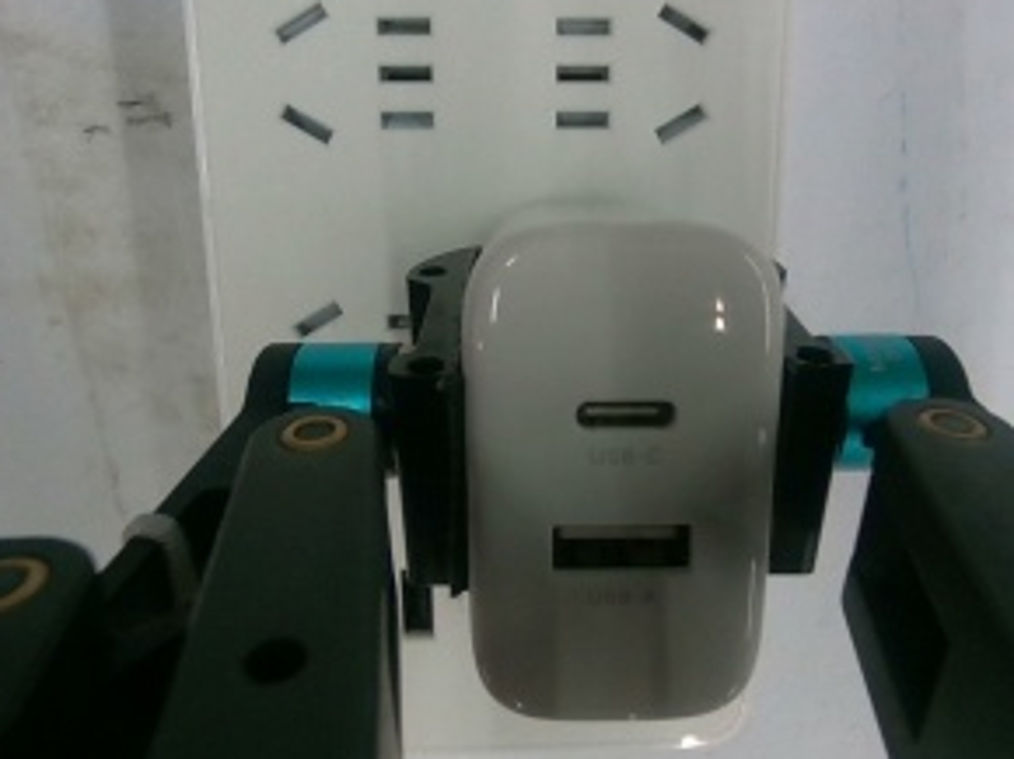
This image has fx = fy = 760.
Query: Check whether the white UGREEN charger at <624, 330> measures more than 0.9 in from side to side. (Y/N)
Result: Y.
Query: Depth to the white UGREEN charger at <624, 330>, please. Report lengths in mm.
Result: 82 mm.
